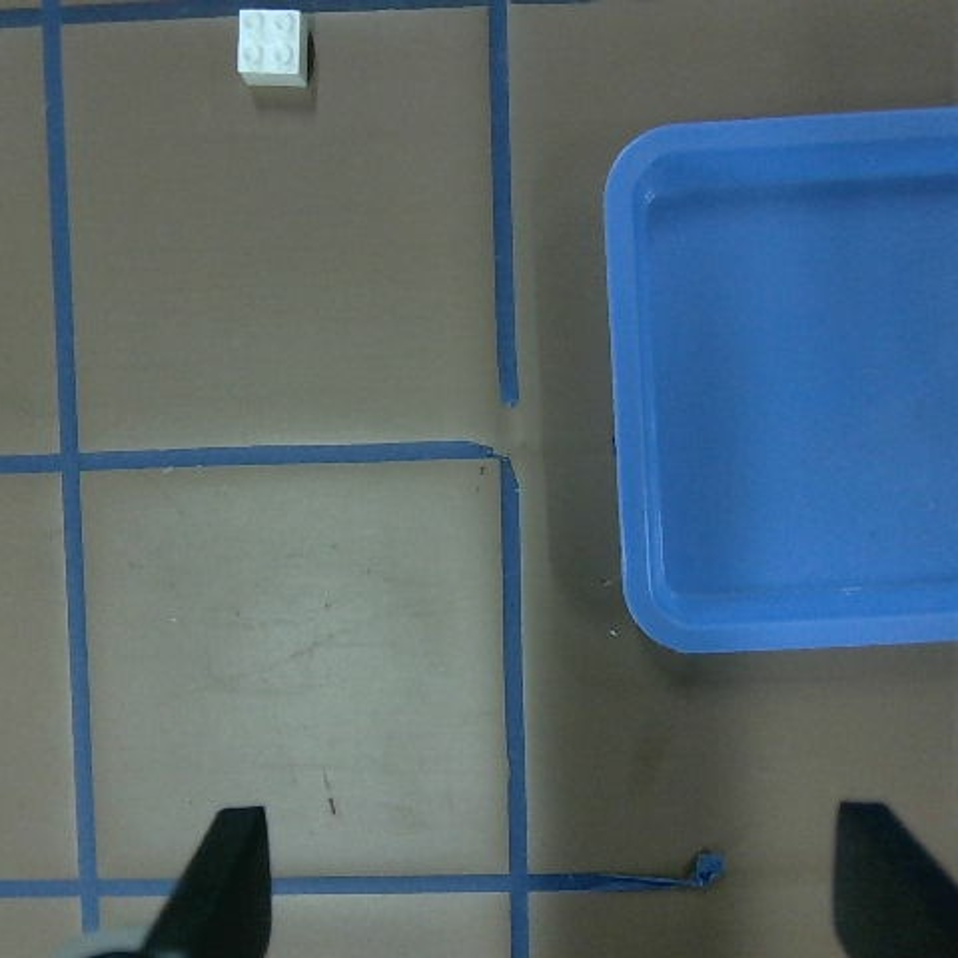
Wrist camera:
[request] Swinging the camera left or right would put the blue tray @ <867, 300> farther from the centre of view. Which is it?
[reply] Left
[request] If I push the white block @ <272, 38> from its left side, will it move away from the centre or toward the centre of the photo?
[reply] Toward the centre
